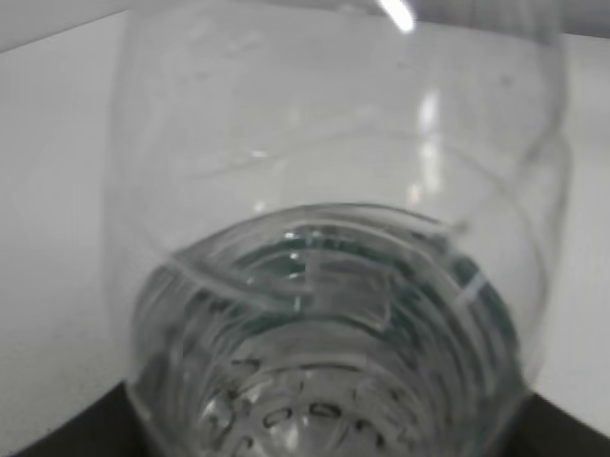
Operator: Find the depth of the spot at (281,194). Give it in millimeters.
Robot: ~255 mm
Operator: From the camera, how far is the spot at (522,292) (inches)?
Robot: ~7.7 in
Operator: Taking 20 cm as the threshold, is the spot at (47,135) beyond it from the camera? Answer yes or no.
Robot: yes
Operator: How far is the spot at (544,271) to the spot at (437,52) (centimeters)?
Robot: ~26.8 cm
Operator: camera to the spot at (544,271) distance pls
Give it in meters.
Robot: ~0.205 m
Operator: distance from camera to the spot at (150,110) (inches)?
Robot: ~12.9 in
